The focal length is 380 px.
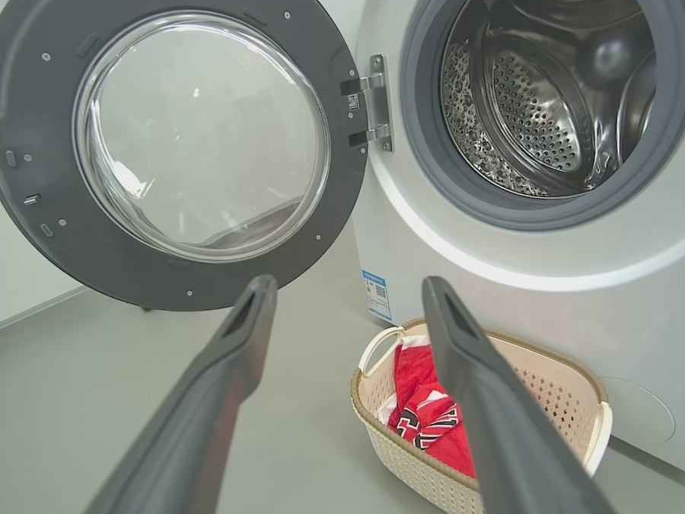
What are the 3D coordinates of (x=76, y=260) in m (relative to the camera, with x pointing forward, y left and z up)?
(0.425, 0.314, -0.003)

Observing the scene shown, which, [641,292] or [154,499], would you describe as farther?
[641,292]

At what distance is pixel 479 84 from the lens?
0.503 meters

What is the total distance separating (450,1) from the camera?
451mm

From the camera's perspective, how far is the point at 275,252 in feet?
1.779

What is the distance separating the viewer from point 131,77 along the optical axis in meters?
0.394

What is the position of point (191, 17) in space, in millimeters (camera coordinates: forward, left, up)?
(410, 164, 259)

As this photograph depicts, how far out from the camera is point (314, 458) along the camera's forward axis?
0.573 meters

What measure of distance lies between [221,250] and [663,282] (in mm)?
507

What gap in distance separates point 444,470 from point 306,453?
267 millimetres

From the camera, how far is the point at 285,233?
54.1 centimetres

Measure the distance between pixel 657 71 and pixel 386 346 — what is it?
0.504 meters

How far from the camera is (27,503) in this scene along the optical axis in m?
0.542

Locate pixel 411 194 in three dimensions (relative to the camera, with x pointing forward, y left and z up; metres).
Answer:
(0.610, -0.109, 0.100)

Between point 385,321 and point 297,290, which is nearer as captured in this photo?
point 385,321

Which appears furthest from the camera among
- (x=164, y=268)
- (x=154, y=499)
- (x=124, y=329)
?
(x=124, y=329)

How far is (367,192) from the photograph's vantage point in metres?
0.660

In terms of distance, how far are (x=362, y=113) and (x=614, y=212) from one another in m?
0.349

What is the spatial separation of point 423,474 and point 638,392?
0.936 feet

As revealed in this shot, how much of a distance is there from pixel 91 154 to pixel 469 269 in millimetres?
503

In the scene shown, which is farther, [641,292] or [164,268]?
[164,268]

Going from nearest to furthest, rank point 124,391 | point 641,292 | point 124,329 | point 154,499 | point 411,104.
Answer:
point 154,499 → point 641,292 → point 411,104 → point 124,391 → point 124,329

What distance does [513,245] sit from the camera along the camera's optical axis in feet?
1.677
